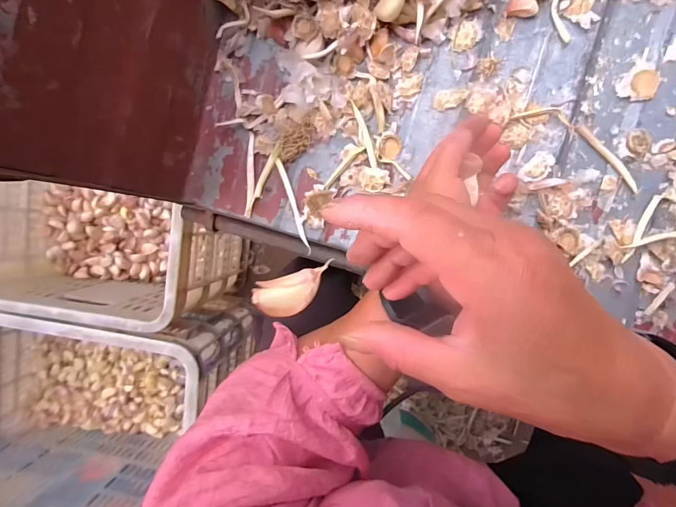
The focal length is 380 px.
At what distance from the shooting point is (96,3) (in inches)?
9.25

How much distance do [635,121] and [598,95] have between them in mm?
39

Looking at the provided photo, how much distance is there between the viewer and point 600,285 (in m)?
0.33

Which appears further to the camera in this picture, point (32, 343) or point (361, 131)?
point (32, 343)

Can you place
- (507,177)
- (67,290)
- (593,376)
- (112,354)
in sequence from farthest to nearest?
(112,354) > (67,290) > (507,177) > (593,376)

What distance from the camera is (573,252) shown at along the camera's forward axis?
332 mm

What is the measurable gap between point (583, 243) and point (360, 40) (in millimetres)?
269

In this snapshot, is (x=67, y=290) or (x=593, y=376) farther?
(x=67, y=290)

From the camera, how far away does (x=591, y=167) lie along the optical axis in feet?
1.11

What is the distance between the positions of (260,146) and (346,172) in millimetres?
87

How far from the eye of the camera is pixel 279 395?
0.27m

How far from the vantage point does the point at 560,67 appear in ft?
1.11

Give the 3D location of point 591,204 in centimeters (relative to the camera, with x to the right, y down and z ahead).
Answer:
(22.7, -4.4, 33.6)

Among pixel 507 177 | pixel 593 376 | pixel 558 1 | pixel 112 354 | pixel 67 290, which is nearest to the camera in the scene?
pixel 593 376

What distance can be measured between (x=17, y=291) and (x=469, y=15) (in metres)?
0.84

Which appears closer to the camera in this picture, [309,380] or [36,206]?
[309,380]

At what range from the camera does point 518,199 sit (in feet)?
1.11

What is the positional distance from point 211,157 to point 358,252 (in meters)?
0.25

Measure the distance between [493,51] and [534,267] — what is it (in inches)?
11.73

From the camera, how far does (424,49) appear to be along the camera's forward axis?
13.69 inches

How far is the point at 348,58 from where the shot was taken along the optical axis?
1.146 ft

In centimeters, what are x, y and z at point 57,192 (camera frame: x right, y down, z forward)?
(-51.4, -11.2, 70.3)

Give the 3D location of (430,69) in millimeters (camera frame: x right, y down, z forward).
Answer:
(86, -170, 350)
